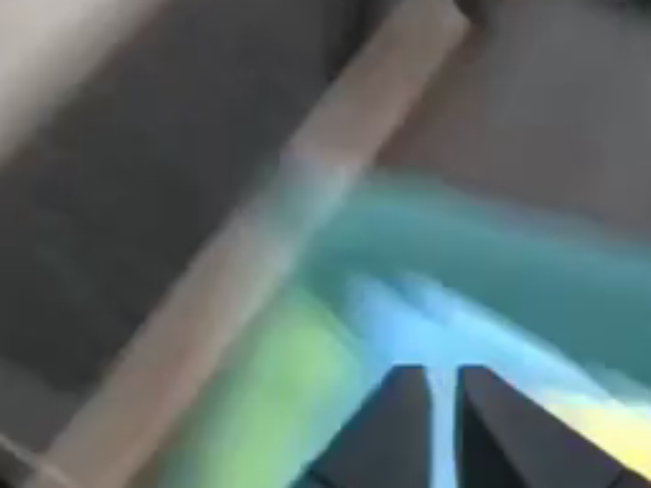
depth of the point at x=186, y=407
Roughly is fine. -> 11 inches
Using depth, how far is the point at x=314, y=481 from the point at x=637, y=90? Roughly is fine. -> 14 inches
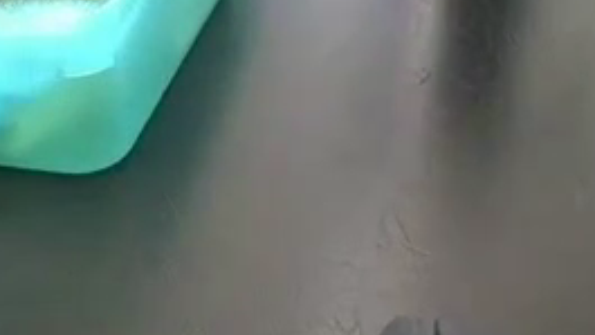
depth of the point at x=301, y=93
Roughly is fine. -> 13 inches
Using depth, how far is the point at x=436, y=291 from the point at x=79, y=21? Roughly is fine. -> 6 inches
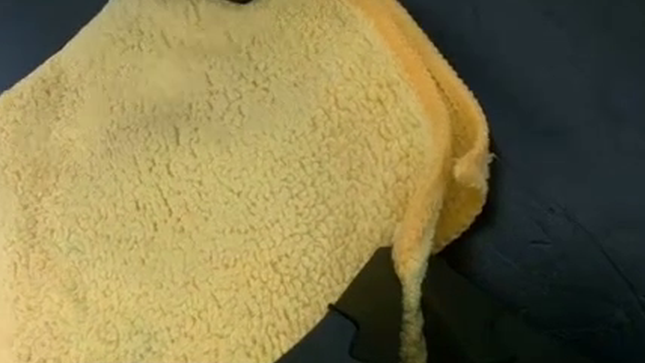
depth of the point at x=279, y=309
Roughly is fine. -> 4 inches
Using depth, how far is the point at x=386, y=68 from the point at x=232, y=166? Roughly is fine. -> 2 inches
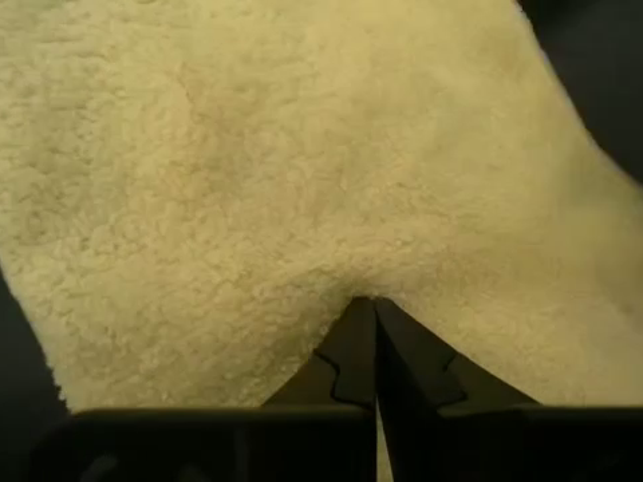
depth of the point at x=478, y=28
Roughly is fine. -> 6 inches
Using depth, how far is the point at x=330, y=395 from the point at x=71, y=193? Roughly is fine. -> 3 inches
